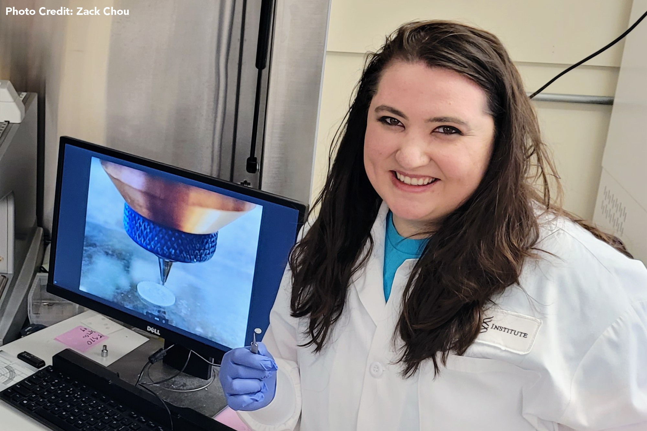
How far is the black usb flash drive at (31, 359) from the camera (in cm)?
123.5
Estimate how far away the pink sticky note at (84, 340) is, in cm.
136.1
